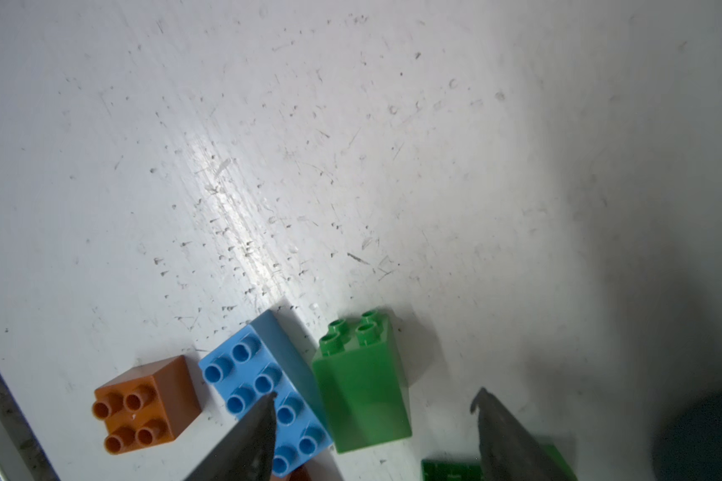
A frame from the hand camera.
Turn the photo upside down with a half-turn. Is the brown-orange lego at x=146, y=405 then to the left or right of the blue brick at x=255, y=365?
Right
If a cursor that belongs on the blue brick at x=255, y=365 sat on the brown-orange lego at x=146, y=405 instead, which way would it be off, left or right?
Left
